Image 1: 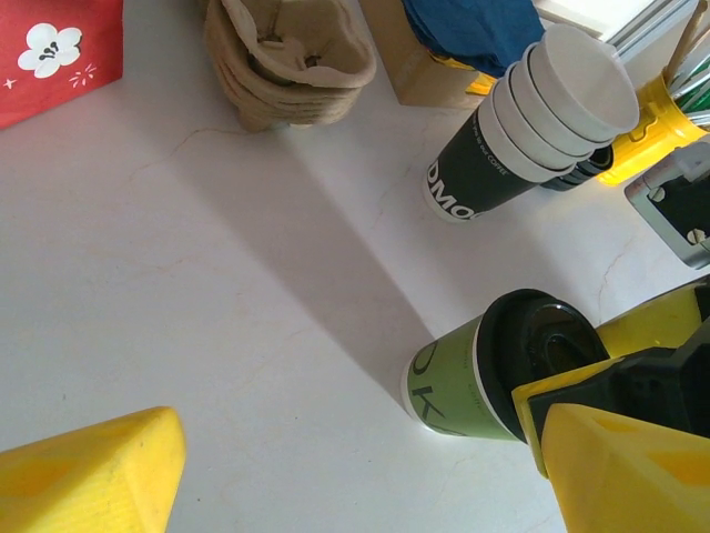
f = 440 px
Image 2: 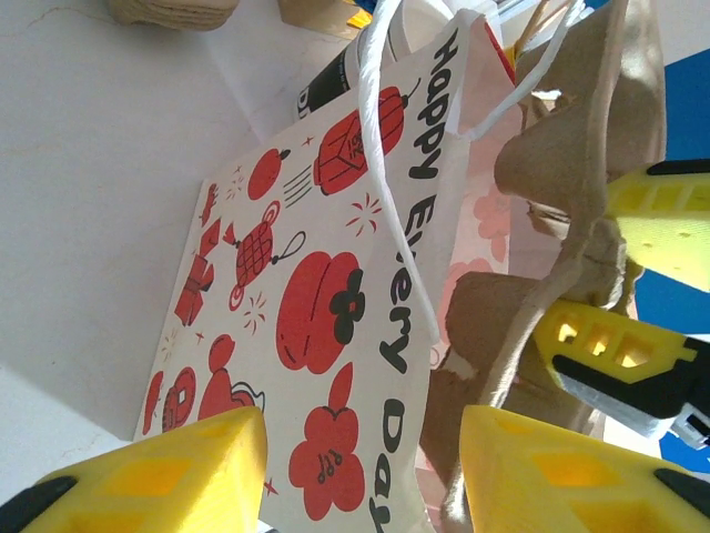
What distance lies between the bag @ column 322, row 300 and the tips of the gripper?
0.087 m.
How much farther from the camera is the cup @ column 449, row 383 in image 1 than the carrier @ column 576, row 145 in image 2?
0.115 m.
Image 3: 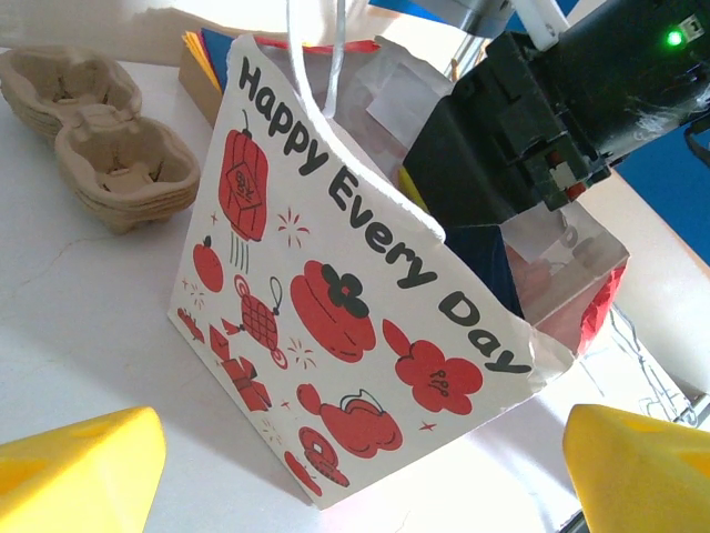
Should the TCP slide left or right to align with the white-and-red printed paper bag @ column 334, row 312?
Left.
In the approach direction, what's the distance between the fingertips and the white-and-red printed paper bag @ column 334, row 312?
0.119 m.
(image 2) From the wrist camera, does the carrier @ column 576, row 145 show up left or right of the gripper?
Right.
